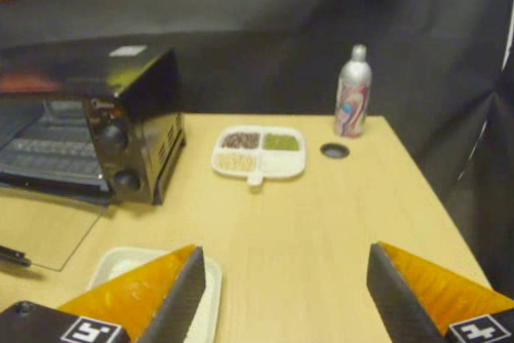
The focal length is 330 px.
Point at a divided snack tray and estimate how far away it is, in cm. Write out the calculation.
Position in the image: (258, 150)
Edge pixels: (211, 155), (305, 155)
Size in the image = 305 - 211 = 94 px
Real size ≈ 16.0 cm
Depth = focal length × real size / size in the image = 330 × 16.0 / 94 = 56.2 cm
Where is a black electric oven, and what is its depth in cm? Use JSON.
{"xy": [70, 117], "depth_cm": 56.1}
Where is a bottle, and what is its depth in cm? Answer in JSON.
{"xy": [353, 81], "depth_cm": 58.6}
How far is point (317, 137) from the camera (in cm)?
65.0
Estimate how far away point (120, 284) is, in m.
0.097
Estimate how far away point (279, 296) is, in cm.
31.1
